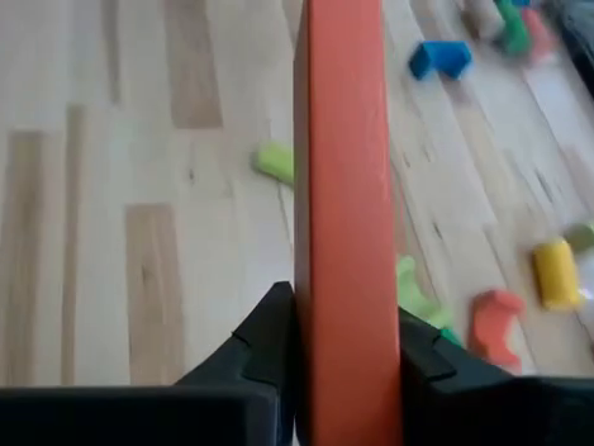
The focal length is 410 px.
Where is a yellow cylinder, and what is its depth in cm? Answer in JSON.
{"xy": [555, 266], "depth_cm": 37.7}
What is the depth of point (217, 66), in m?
0.411
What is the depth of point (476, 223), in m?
0.406
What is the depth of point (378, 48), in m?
0.080
